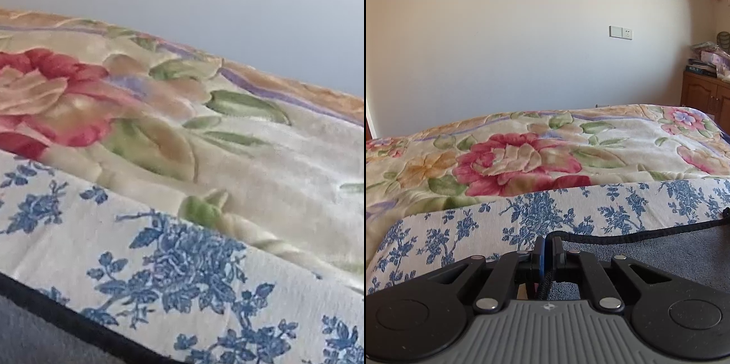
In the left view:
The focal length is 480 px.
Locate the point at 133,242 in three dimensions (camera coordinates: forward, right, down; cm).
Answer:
(25.0, -2.6, 3.2)

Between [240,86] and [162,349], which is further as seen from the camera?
[240,86]

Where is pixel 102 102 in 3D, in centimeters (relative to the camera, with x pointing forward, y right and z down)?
(47.9, -8.1, -8.3)

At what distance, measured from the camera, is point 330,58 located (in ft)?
4.26

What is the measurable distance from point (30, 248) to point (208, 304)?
9.5cm

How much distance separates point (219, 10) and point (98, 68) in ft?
2.93

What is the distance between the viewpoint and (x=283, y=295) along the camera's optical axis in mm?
238

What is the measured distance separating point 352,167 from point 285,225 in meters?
0.17

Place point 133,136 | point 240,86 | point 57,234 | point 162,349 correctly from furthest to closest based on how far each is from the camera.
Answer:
point 240,86 > point 133,136 > point 57,234 > point 162,349

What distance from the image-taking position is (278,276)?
0.25 meters

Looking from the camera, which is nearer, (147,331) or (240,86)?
(147,331)

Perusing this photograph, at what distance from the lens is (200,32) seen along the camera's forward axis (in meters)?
1.39

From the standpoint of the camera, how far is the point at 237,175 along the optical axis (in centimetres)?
39.5

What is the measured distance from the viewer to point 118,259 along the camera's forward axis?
0.785ft

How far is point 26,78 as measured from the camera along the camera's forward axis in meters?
0.51

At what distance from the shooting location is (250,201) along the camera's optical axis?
0.36 metres

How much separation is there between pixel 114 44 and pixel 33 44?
0.11 meters

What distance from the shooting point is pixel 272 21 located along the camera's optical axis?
1311 mm

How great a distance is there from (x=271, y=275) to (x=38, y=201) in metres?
0.14

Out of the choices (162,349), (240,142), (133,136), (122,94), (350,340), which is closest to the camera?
(162,349)

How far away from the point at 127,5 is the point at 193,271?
4.410 ft

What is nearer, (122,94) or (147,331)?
(147,331)

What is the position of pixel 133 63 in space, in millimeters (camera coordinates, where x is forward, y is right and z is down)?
(594, -61, -154)
